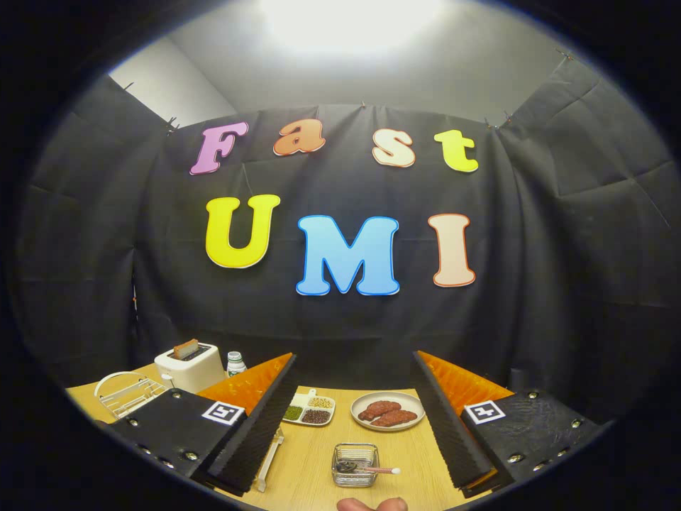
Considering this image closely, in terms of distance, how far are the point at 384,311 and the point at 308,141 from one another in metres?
0.84

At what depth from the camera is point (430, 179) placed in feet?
2.78

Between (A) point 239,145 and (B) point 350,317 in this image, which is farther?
(A) point 239,145

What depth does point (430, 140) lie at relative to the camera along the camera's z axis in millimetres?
882

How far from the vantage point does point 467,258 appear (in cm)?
78.3

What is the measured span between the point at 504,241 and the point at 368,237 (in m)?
0.55

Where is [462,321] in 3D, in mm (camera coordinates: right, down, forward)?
(452, 278, 746)

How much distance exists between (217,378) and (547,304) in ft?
3.83

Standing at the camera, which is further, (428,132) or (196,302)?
(428,132)

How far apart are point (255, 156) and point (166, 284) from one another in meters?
0.73

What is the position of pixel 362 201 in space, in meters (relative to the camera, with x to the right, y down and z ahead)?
(0.080, -0.230, 0.833)

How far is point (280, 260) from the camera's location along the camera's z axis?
80.1 cm

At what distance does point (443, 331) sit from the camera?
749mm

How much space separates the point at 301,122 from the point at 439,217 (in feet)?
2.56

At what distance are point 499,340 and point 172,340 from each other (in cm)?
137.0

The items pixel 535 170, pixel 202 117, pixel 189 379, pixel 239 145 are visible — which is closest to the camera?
pixel 189 379

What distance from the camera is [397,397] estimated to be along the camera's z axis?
0.56 m

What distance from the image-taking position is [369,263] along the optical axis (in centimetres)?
79.8

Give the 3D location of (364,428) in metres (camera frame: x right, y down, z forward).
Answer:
(0.048, 0.498, 0.426)

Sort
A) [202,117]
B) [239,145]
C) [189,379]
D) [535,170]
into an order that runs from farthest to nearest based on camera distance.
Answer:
1. [202,117]
2. [239,145]
3. [535,170]
4. [189,379]

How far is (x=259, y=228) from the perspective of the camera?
818mm

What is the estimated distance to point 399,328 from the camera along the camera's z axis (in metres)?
0.76

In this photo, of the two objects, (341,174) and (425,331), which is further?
(341,174)
